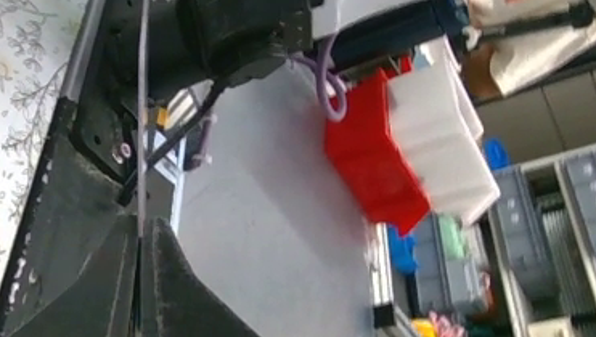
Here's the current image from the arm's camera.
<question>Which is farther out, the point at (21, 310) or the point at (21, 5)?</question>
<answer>The point at (21, 5)</answer>
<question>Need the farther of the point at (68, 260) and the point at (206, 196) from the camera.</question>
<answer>The point at (206, 196)</answer>
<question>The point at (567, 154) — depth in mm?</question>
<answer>About 4059mm</answer>
